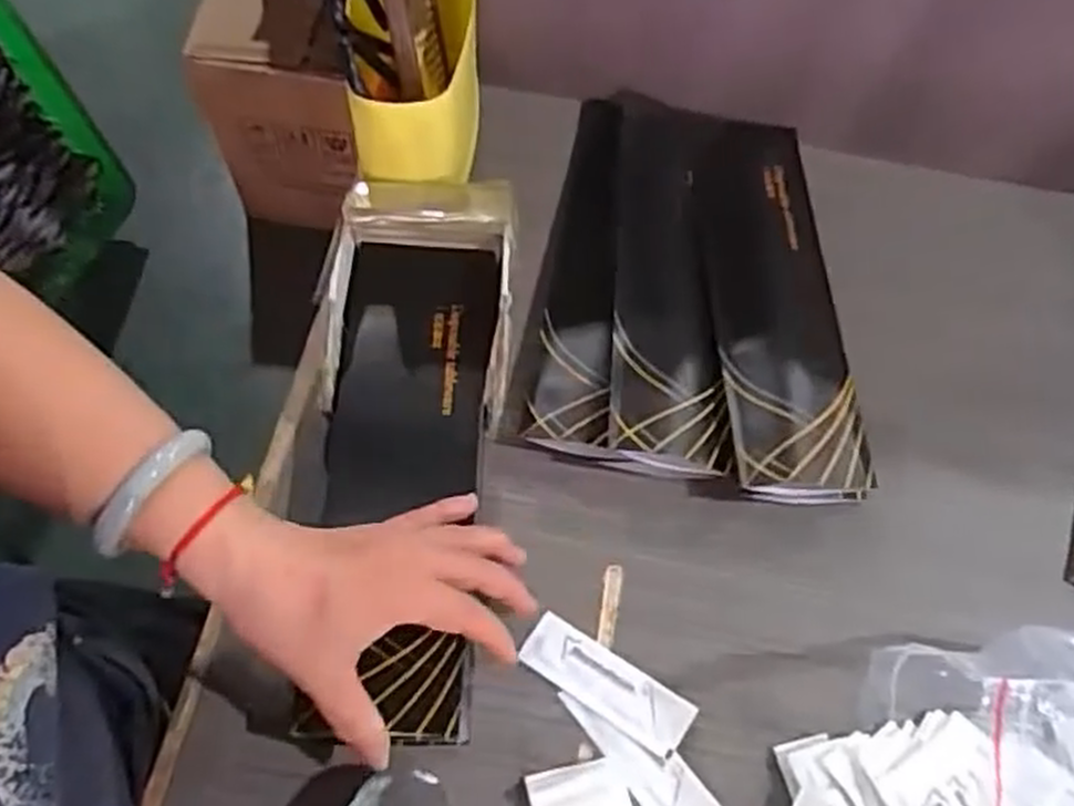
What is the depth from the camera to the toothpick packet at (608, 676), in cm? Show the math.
Edges: (529, 635), (684, 736)
Physical size across the view ~ 9.6 cm
Apparent size = sqrt((684 - 529)**2 + (736 - 635)**2) = 185 px
Focal length ~ 890 px
Distance = focal length * physical size / apparent size = 890 * 9.6 / 185 = 46.2 cm
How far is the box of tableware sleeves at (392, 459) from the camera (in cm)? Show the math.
Edges: (427, 183), (392, 741)
Physical size across the view ~ 30.9 cm
Apparent size = sqrt((427 - 392)**2 + (741 - 183)**2) = 559 px
Distance = focal length * physical size / apparent size = 890 * 30.9 / 559 = 49.2 cm
